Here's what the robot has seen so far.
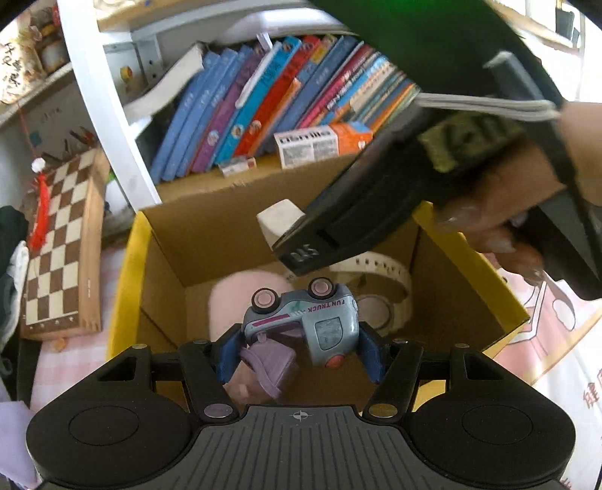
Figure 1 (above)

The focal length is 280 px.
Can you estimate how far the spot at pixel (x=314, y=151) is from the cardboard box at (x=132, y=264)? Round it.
30 cm
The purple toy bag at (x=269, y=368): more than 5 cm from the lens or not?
yes
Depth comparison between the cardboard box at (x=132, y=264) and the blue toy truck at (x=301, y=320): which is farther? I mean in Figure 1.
the cardboard box
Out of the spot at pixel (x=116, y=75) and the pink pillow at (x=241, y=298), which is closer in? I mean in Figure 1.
the pink pillow at (x=241, y=298)
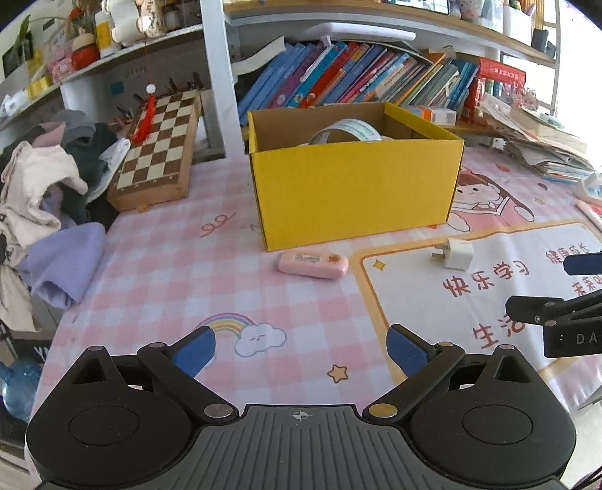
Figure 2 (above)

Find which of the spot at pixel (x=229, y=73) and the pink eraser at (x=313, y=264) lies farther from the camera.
the spot at pixel (x=229, y=73)
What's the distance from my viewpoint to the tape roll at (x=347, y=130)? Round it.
26 cm
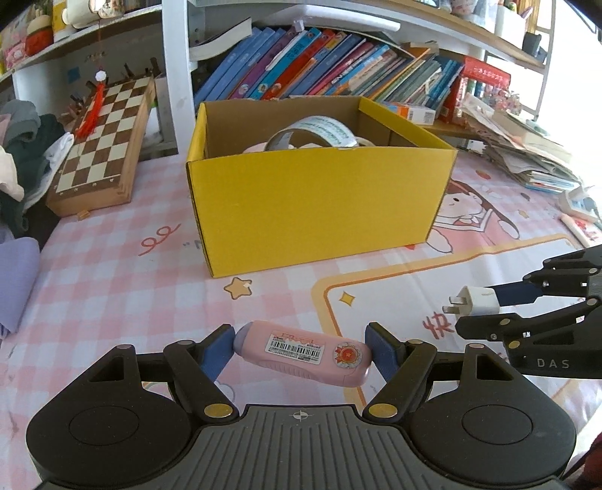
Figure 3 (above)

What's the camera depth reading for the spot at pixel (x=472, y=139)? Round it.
58 cm
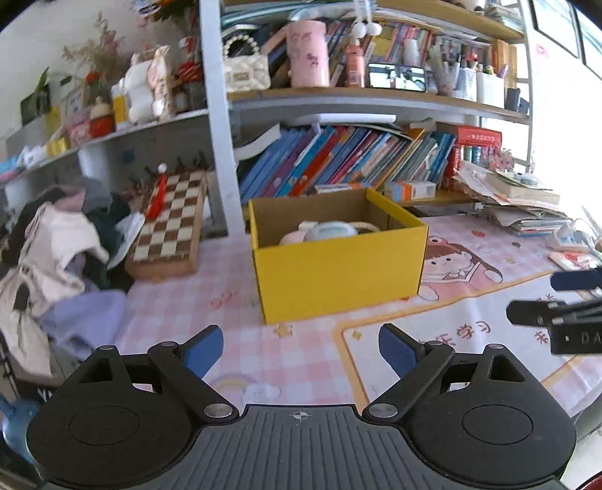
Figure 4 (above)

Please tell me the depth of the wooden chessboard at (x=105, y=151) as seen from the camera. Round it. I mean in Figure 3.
32 cm
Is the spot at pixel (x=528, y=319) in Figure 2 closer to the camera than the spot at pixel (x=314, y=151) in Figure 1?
yes
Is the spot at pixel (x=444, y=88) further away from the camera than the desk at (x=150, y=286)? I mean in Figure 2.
yes
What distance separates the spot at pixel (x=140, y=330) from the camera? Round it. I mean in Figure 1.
17 cm
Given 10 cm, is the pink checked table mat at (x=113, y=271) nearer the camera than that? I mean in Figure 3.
no
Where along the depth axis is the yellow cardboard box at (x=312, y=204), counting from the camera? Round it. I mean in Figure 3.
22 cm
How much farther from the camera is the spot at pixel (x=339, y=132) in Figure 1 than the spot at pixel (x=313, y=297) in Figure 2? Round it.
12 cm
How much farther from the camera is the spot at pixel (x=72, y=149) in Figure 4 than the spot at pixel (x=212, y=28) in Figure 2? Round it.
16 cm
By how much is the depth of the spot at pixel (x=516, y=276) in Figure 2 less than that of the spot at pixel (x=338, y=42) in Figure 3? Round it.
19 cm
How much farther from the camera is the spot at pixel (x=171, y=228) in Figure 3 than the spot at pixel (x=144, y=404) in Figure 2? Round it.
25 cm
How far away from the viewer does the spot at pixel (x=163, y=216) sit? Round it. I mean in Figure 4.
54 cm
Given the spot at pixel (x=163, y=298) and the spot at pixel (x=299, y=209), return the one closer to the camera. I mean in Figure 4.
the spot at pixel (x=163, y=298)
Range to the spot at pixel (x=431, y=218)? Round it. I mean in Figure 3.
28 cm
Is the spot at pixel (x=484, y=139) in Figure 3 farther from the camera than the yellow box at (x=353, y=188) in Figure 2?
yes
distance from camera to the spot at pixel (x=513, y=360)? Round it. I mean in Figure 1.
20 cm
